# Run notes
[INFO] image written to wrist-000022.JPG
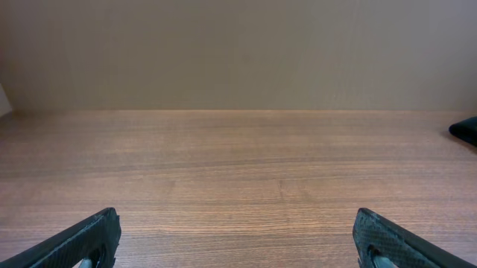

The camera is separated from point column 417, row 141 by 50.1 cm.
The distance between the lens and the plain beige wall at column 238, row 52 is 55.3 cm.
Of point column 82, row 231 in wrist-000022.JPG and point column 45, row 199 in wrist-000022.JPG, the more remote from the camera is point column 45, row 199 in wrist-000022.JPG.
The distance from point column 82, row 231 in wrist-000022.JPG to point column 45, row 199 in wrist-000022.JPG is 35.3 cm.
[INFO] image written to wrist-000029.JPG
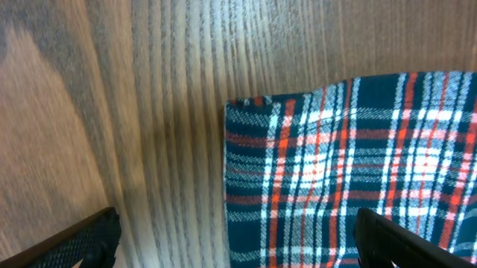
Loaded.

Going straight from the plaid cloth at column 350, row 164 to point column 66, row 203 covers 16.5 cm.
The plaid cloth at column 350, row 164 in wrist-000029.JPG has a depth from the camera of 13.9 cm.
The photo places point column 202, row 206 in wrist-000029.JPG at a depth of 14.4 cm.
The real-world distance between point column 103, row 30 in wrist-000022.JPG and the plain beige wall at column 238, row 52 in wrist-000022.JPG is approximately 29.8 cm.
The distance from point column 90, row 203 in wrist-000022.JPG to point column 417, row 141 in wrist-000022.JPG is 61.0 cm.
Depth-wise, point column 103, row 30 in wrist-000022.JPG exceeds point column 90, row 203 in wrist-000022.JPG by 18.8 cm.
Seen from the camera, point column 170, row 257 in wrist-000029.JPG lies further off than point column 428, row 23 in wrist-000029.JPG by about 2.4 cm.
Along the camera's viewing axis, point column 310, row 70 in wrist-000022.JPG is 57.8 cm out.
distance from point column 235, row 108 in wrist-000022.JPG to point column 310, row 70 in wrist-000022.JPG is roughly 20.6 cm
